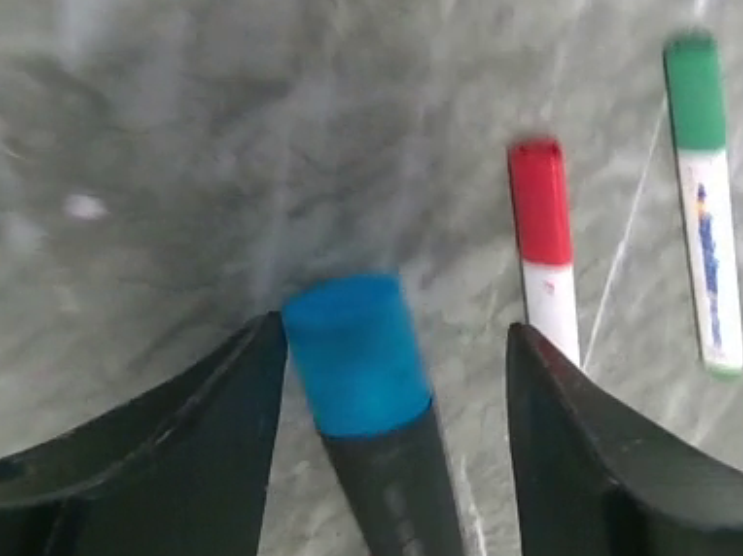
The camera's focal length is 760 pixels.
Prompt: Suppose someone rolled the red cap at (535,160) directly at the blue cap at (349,325). Would it head toward the left or right of the photo?
Response: left

Prompt: Moving the blue cap at (349,325) only sideways to close the gap with the red cap at (535,160), does it go right or left?
Response: right

Prompt: Which is safer from a crop that removes the top part of the photo, the blue cap at (349,325) or the green cap at (691,59)?
Response: the blue cap

